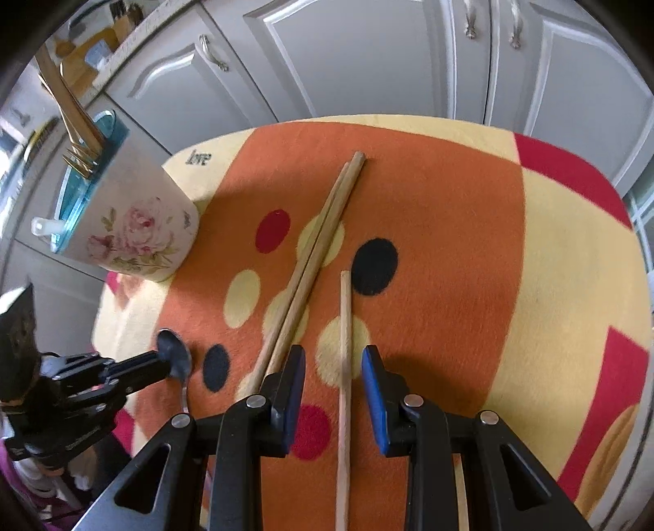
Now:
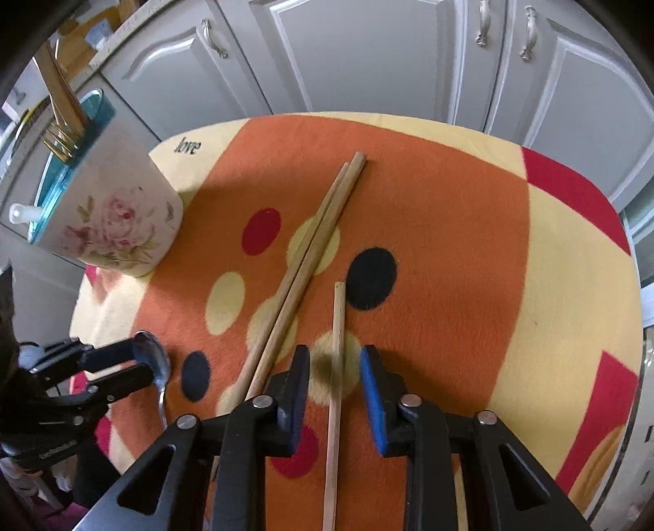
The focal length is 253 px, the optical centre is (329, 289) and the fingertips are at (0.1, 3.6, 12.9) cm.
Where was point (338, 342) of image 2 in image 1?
[346, 328]
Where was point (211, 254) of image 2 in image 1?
[227, 255]
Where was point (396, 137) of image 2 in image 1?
[393, 135]
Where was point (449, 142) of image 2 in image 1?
[444, 135]
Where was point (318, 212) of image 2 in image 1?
[323, 210]
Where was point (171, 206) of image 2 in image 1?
[187, 214]
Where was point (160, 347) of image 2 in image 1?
[181, 343]
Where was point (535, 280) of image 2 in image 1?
[534, 263]
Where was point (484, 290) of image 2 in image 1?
[483, 275]
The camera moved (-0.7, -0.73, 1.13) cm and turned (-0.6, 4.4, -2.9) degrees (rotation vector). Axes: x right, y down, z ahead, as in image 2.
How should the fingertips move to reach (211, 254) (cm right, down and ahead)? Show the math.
Match in image 1: (227, 255)
Lens distortion: small
Corrected for the turn = (227, 255) rotated by (0.6, -4.4, 2.9) degrees = (205, 245)
Disparity in y = 245 - 254 = -9 px, too small to triangulate
Depth by eye ≈ 16.7 cm
Right of the camera ≈ -8.5 cm
Down from the camera ≈ -2.5 cm
Offset = (right, down, depth) - fingertips = (-8.5, -2.5, 16.7) - (0.1, 3.6, 12.9) = (-8.6, -6.1, 3.8) cm
Between the fingers? no
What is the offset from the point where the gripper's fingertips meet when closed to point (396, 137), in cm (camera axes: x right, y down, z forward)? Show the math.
Match in image 1: (393, 135)
Lens distortion: significant, but it mostly cancels in the depth
Corrected for the turn = (393, 135) rotated by (0.6, -4.4, 2.9) degrees = (381, 137)
Disparity in x = 381 - 396 = -15 px
Pixels from centre = 381 - 329 = 52 px
Depth = (focal length · move right - pixels from centre · move ahead) / disparity = (253 · (-0.7) - 52 · 1.13) / (-15) = (-177.1 - 58.76) / (-15) = -235.86 / (-15) = 15.7 cm
Right of the camera ≈ 5.0 cm
Down from the camera ≈ -11.2 cm
Offset = (right, down, depth) - fingertips = (5.0, -11.2, 15.7) - (0.1, 3.6, 12.9) = (4.9, -14.8, 2.8) cm
Between the fingers? no
